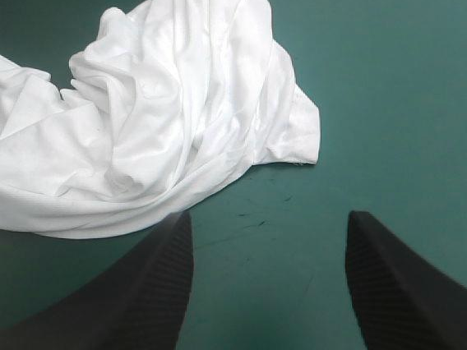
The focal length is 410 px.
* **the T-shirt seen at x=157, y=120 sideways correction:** 9.4 cm left
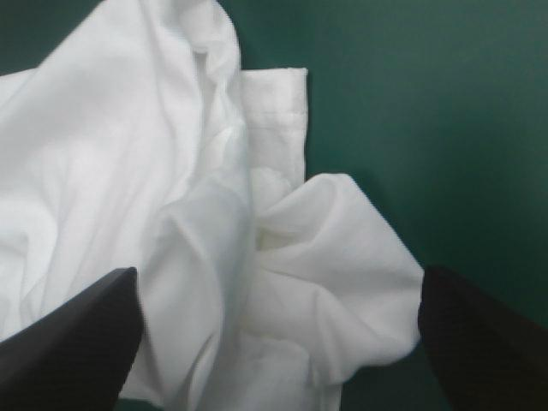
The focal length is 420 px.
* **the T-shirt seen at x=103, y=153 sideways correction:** 7.1 cm left
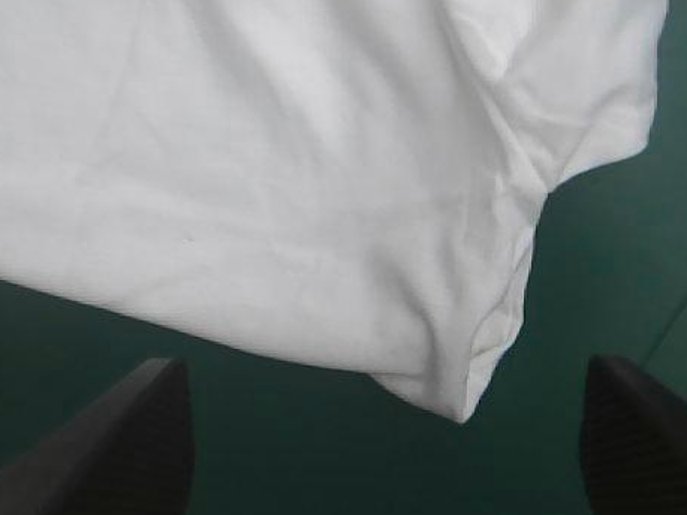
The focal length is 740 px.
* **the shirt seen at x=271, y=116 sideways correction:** 3.4 cm left
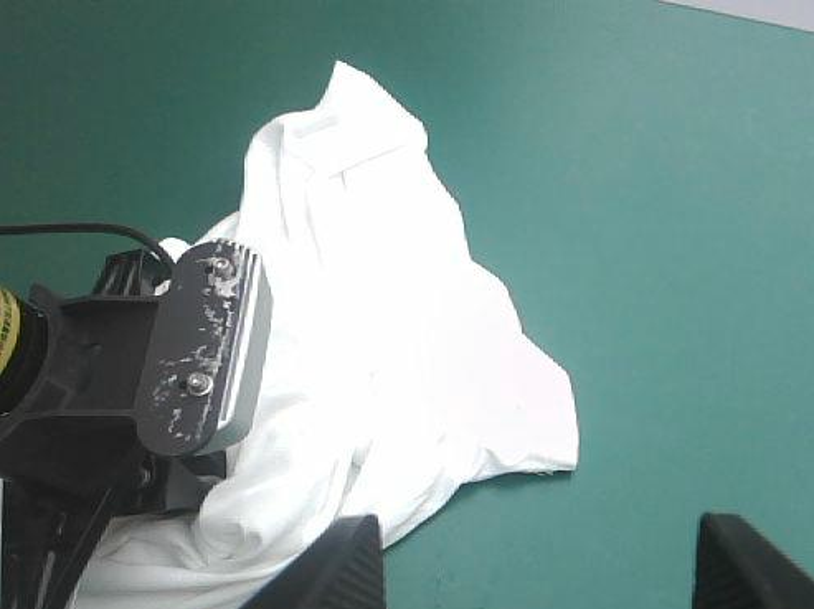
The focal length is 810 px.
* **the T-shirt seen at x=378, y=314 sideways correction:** 8.5 cm left
